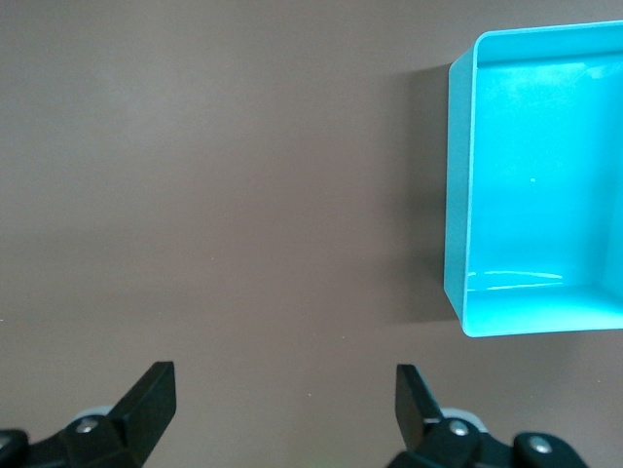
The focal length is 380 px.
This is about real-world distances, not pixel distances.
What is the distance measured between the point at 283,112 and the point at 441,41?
205 millimetres

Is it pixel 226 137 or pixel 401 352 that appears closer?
pixel 226 137

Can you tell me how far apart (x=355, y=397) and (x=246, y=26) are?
1.748 ft

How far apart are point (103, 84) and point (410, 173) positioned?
39.9cm

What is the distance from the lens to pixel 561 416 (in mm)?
581

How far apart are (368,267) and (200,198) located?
9.65 inches

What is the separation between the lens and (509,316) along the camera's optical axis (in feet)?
1.51

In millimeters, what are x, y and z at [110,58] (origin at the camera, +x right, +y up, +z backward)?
(-246, 215, -452)

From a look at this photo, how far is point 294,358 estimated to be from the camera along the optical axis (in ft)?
1.84

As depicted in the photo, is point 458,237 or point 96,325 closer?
point 458,237

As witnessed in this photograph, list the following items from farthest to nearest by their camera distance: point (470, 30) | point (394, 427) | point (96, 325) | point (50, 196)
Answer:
point (394, 427) → point (96, 325) → point (50, 196) → point (470, 30)

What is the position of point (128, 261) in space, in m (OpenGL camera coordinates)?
(-0.259, -0.037, -0.522)

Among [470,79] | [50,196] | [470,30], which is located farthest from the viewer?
[50,196]

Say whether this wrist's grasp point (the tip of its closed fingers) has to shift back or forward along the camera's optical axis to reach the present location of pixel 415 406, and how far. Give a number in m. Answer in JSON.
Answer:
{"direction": "back", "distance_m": 0.047}

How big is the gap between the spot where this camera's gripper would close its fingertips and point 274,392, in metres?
0.46

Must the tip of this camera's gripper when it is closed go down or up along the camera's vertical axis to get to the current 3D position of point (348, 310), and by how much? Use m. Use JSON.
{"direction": "down", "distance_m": 0.047}

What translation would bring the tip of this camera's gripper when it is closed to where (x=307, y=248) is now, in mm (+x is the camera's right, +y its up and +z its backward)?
(2, 43, -350)

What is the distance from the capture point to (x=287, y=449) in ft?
1.99

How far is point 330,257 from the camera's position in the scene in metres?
0.52

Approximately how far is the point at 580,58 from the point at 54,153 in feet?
2.17

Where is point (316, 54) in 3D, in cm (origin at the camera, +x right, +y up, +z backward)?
(0.4, 21.7, -44.8)

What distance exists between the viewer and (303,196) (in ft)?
1.62

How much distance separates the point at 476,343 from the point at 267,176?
38.5 cm

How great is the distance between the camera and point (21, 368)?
572mm

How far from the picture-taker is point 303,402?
1.907 ft

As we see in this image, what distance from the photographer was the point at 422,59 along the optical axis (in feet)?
1.47

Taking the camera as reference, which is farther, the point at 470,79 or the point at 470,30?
the point at 470,30
